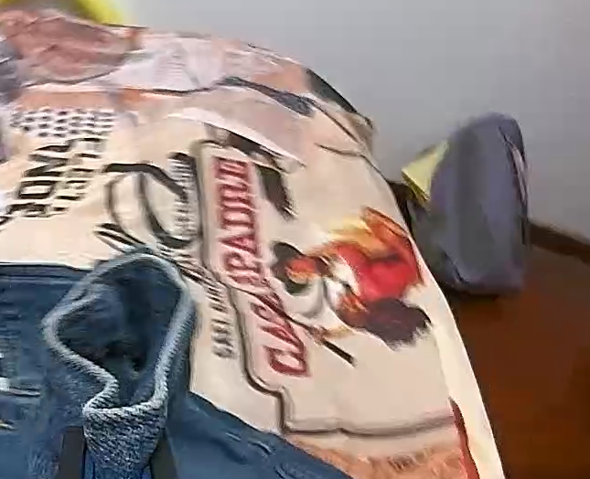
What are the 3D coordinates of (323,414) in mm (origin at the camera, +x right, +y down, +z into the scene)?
(23, 116, 370)

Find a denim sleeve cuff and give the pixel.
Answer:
[124,344]

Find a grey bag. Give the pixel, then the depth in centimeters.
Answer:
(481,207), 142.0 centimeters

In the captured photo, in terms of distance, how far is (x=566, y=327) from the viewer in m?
1.54

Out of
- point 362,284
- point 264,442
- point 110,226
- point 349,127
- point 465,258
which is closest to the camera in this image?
point 264,442

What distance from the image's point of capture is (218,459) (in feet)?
0.98

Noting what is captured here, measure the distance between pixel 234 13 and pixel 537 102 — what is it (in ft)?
2.98

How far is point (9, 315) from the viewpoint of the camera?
28.4 cm

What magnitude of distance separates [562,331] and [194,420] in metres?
1.49

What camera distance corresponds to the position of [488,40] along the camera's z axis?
4.711 ft

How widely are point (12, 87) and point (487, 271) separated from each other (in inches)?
46.76

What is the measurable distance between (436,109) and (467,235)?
1.240 feet

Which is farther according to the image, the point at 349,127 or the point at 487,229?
the point at 487,229

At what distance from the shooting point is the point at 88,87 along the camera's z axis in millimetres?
621

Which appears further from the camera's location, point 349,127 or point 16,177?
point 349,127

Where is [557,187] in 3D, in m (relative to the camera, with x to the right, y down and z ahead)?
(0.890, -0.187, 1.731)

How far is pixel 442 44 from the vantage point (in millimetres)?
1437

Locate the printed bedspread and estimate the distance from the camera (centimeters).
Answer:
(216, 179), 52.3 centimeters

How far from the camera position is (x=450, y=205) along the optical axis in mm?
1430

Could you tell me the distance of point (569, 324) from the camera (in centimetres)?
155.7
